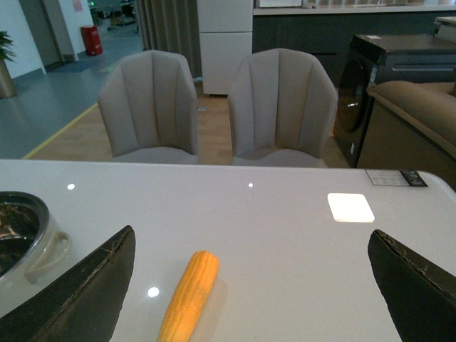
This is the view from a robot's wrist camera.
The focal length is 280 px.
(1) Would a sideways shift to the camera's left take the gripper toward or away from the corn?
Solution: Toward
(2) If I push the pot seen at column 35, row 251 from its right side, will it move away from the centre or toward the centre of the photo?
Solution: Away from the centre
(3) Would moving the gripper right in the camera's view bring it closer to the corn?
Solution: No
